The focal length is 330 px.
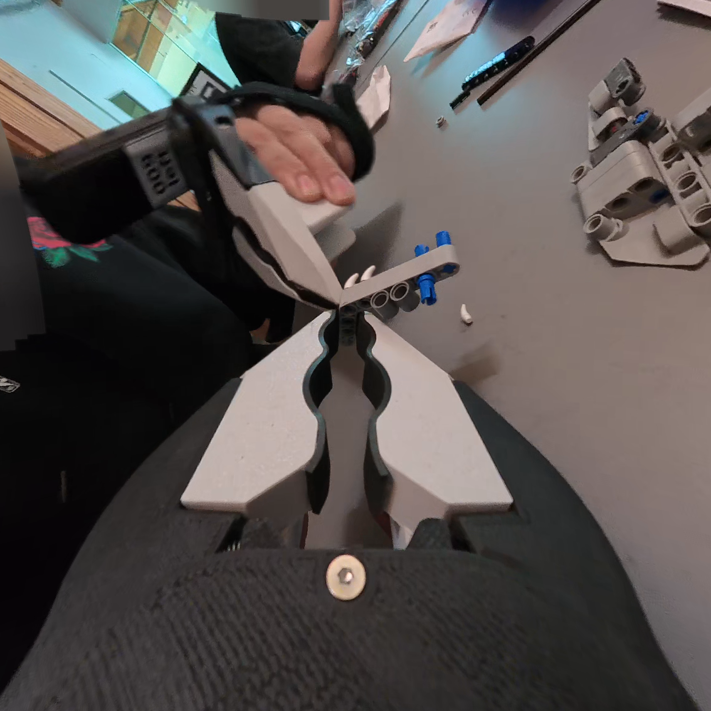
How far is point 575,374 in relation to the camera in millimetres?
121

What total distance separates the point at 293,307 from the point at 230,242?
0.133 metres

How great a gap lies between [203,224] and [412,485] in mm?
368

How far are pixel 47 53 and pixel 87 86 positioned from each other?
37.2 cm

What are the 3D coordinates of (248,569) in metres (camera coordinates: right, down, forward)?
(-0.016, 0.032, 0.051)

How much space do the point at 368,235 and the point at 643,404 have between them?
23.0 centimetres

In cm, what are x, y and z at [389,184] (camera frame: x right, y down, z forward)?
(3.0, -15.7, 29.9)

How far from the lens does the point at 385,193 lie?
0.298 m

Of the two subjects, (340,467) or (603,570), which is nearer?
(603,570)

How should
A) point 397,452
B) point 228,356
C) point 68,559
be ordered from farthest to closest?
point 228,356, point 68,559, point 397,452

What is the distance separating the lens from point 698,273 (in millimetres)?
107

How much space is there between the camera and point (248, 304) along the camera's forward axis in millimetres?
350

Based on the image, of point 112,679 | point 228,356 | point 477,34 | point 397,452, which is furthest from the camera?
point 477,34

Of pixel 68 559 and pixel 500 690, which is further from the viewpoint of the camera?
pixel 68 559

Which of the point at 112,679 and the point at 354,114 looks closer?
the point at 112,679

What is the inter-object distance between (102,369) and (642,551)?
290mm

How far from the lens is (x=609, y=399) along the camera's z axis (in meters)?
0.110

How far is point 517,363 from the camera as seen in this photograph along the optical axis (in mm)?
138

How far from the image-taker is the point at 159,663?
0.042 metres

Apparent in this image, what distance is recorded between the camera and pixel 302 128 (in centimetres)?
17.7

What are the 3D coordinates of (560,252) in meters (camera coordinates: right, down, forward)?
(0.088, -0.045, 0.145)

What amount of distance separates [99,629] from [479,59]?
1.303 feet

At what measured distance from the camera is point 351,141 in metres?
0.208
